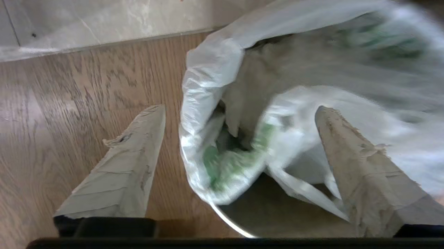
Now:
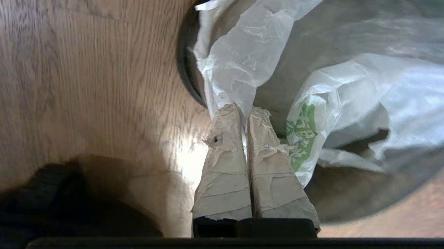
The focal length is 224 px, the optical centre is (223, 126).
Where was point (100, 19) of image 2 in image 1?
[135, 109]
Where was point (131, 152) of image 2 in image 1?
[188, 210]
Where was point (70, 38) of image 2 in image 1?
[117, 131]
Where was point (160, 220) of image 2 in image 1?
out of view
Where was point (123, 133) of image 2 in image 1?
[176, 195]
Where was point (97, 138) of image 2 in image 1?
[157, 205]
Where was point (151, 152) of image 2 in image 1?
[205, 206]
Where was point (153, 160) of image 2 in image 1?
[209, 213]
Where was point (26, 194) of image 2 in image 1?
out of view
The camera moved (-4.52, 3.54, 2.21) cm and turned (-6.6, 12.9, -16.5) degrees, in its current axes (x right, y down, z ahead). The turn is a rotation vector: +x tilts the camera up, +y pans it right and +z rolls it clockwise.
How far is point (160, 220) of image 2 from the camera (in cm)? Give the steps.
Match in image 1: out of view, so can't triangulate
Depth by eye: about 58.7 cm
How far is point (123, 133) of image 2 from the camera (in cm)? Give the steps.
Match in image 1: (176, 195)
Lens distortion: small
Without the rotation = (176, 195) rotated by (6.6, -12.9, 16.5) degrees = (107, 148)
Disparity in x = 107 - 123 = -16 px
Pixels from centre = 107 - 223 = -116 px
Depth = (focal length * move right - pixels from centre * move ahead) / disparity = (224 * (-4.52) - (-116) * 2.21) / (-16) = (-1012.48 - (-256.36)) / (-16) = -756.12 / (-16) = 47.3 cm
